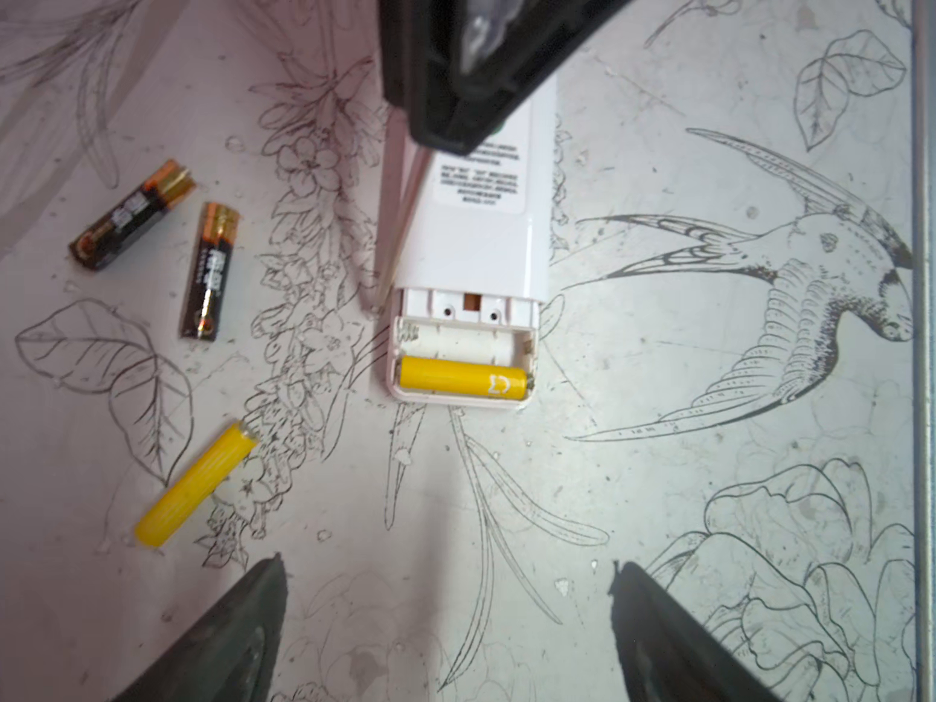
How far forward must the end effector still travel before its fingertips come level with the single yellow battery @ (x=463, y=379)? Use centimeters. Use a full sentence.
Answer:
The fingertips would come level with the single yellow battery @ (x=463, y=379) after a forward move of 5.7 cm.
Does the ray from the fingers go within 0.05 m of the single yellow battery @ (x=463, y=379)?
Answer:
yep
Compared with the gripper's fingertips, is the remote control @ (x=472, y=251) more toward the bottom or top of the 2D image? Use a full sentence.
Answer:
The remote control @ (x=472, y=251) is closer to the top edge than the gripper's fingertips.
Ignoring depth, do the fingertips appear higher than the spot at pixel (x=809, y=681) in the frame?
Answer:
Yep.
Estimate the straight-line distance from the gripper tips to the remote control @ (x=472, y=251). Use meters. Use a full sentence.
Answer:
Distance from the claw tips to the remote control @ (x=472, y=251) is estimated at 0.095 m.
